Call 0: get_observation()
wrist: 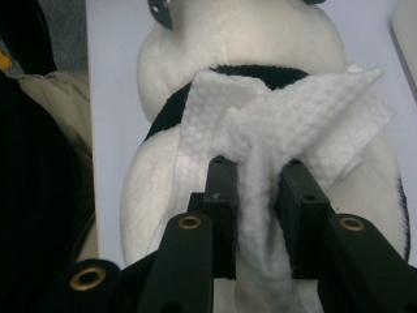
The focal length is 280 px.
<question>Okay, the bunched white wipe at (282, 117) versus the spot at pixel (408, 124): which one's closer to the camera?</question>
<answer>bunched white wipe at (282, 117)</answer>
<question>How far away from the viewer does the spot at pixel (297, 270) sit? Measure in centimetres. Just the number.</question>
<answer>7.7</answer>
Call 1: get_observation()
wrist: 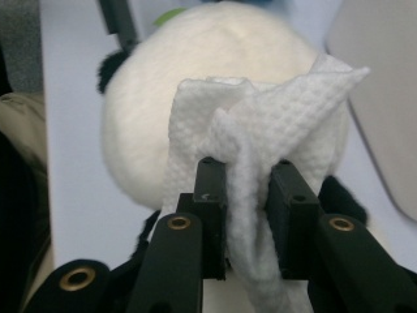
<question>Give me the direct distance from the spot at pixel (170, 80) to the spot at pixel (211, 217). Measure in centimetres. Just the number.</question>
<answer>8.9</answer>
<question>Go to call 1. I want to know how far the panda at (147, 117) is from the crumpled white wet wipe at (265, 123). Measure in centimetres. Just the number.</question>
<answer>6.8</answer>
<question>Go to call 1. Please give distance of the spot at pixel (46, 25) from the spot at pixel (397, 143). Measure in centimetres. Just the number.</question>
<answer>38.1</answer>
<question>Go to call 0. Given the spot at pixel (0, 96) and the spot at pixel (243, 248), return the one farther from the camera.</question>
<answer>spot at pixel (0, 96)</answer>
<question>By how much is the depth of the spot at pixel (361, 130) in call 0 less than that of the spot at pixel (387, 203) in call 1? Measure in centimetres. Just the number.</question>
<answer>15.8</answer>
